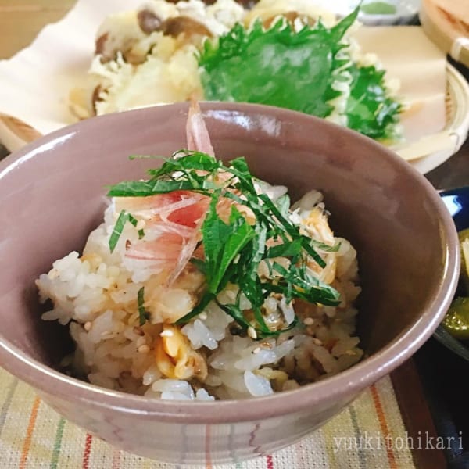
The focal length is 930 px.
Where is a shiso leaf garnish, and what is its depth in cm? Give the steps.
Position in the image: (238, 240)
Edge pixels: (161, 166), (336, 304)
Span in pixels = sqrt((336 - 161)^2 + (304 - 166)^2) = 223 px
Physical span ≈ 5.8 cm
Distance from the camera = focal length * physical span / span in pixels = 930 * 5.8 / 223 = 24.2 cm
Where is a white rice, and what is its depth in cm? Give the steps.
Position in the image: (207, 333)
Edge pixels: (43, 314), (352, 331)
Span in pixels = sqrt((352 - 43)^2 + (331 - 314)^2) = 309 px
Physical span ≈ 8.2 cm
Distance from the camera = focal length * physical span / span in pixels = 930 * 8.2 / 309 = 24.7 cm
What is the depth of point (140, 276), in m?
0.24
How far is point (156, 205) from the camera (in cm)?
24.4
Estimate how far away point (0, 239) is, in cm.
24.4
